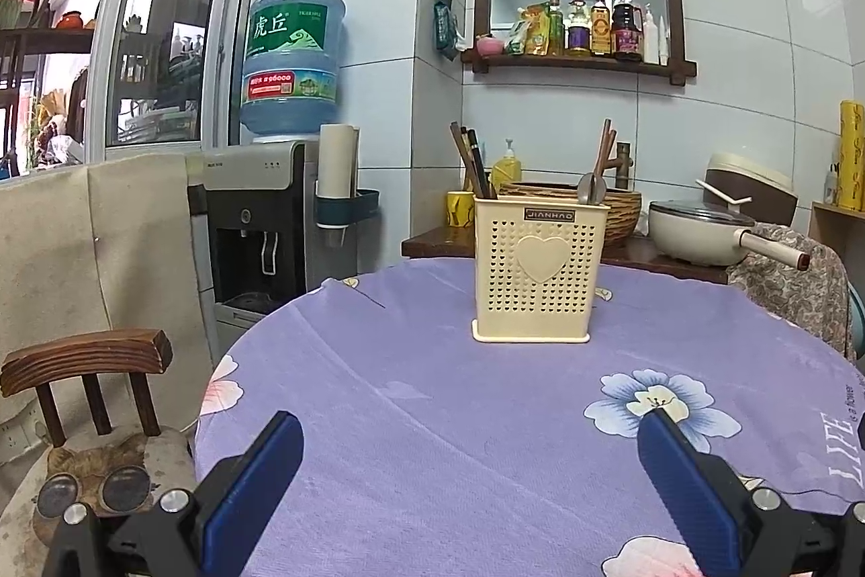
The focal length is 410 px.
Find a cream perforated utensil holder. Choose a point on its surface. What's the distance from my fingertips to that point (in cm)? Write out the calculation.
Where the fingertips would meet: pixel (468, 401), depth ≈ 13.1 cm
Cream perforated utensil holder: pixel (538, 248), depth ≈ 42.0 cm
Forward = object depth - fingertip depth = 42.0 - 13.1 = 28.9 cm
Right of the fingertips ≈ 7.1 cm
Down from the fingertips ≈ -8.1 cm
Straight-line distance = √(forward² + right² + down²) = √(28.9² + 7.1² + (-8.1)²) = 30.8 cm
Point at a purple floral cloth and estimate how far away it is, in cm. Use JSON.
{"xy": [471, 553], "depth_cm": 18.6}
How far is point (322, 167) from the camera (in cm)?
84.7
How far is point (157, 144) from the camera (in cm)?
77.6
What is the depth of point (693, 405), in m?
0.318
